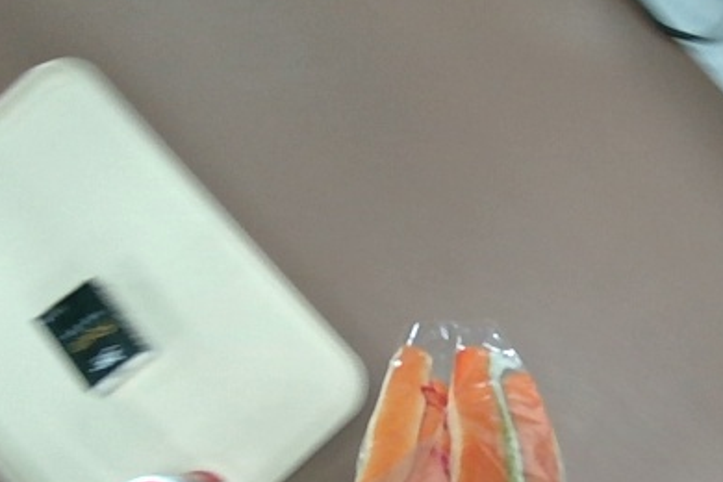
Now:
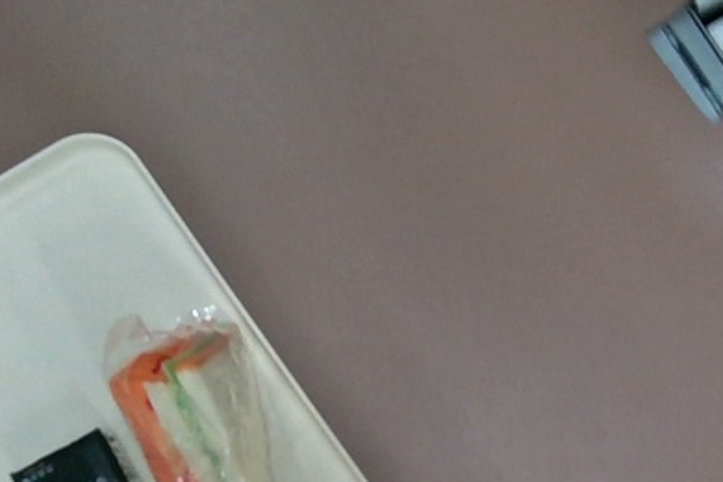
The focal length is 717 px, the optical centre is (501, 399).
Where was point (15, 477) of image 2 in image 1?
[38, 320]
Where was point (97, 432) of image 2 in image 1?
[90, 282]
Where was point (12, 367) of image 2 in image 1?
[27, 247]
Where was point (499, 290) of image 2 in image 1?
[384, 132]
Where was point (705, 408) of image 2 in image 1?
[567, 203]
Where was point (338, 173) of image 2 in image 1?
[245, 60]
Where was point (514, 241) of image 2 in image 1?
[392, 92]
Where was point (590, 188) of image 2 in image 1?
[449, 37]
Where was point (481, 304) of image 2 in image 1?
[371, 146]
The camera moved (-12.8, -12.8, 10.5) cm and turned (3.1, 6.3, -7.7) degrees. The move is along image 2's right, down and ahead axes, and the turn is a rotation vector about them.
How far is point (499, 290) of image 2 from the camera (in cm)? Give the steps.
Match in image 1: (384, 132)
Lens distortion: small
Corrected for the turn = (384, 132) rotated by (-3.1, -6.3, 7.7) degrees = (339, 152)
Shift in x = 339 − 499 = -160 px
Pixels from centre = 339 − 501 = -162 px
Depth = (focal length × move right − pixels from centre × move ahead) ÷ shift = (717 × (-12.8) − (-162) × 10.5) ÷ (-160) = (-9177.6 − (-1701)) ÷ (-160) = -7476.6 ÷ (-160) = 46.7 cm
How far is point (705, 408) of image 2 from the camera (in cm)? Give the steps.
Match in image 1: (567, 203)
Lens distortion: small
Corrected for the turn = (567, 203) rotated by (-3.1, -6.3, 7.7) degrees = (510, 250)
Shift in x = 510 − 705 = -195 px
Pixels from centre = 510 − 501 = 9 px
Depth = (focal length × move right − pixels from centre × move ahead) ÷ shift = (717 × (-12.8) − 9 × 10.5) ÷ (-195) = (-9177.6 − 94.5) ÷ (-195) = -9272.1 ÷ (-195) = 47.5 cm
